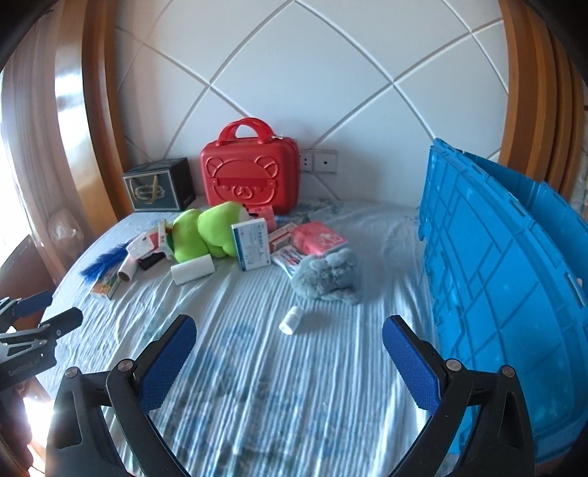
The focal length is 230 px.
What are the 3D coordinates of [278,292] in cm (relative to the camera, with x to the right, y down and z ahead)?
(-2.3, 8.9, 46.6)

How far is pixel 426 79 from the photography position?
1.483 ft

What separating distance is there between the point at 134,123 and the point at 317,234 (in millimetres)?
899

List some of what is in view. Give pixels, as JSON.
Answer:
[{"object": "blue container", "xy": [496, 286]}]

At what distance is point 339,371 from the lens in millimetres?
327

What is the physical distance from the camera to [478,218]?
0.209 m

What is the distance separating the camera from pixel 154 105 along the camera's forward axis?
0.635 metres

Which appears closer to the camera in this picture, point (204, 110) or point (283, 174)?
point (283, 174)

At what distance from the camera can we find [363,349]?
0.354m

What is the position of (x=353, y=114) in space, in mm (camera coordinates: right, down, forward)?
(199, -424, 594)

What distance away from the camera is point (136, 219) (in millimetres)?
751

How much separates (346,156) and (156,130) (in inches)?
29.32

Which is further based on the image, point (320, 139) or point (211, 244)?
point (320, 139)

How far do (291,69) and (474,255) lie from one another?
68.5 cm

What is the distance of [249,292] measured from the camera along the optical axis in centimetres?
47.1

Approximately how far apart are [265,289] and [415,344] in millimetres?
411

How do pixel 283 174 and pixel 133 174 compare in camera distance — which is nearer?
pixel 283 174

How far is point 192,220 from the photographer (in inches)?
19.54
